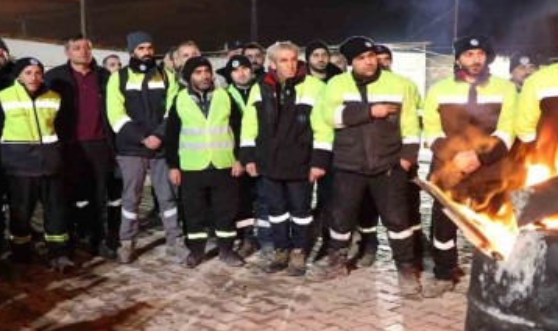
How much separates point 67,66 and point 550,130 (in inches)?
192

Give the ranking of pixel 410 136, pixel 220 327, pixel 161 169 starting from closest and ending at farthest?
pixel 220 327
pixel 410 136
pixel 161 169

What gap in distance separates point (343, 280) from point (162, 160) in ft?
7.94

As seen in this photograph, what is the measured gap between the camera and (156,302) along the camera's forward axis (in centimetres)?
599

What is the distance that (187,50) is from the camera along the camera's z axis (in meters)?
8.15

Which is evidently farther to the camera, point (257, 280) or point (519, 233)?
point (257, 280)

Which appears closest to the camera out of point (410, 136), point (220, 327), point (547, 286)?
point (547, 286)

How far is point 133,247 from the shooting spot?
738cm

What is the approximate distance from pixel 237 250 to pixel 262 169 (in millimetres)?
1066

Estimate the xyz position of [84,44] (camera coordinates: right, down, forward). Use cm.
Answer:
(-211, -131, 743)

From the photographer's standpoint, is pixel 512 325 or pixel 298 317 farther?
pixel 298 317

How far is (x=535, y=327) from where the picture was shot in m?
2.96

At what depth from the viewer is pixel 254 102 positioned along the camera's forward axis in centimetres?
720

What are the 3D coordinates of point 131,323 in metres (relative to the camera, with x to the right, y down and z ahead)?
(-1.20, 1.28, 5.44)

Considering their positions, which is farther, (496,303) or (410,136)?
(410,136)

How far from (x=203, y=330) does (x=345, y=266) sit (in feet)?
6.91

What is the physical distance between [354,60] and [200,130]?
1717 mm

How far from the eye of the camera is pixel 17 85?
674 centimetres

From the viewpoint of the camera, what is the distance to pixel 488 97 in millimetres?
6053

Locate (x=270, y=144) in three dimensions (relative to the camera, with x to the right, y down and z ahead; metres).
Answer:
(-0.10, -0.21, 7.11)

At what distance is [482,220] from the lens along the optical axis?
125 inches

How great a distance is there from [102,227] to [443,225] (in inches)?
146

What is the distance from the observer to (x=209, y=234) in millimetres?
8569
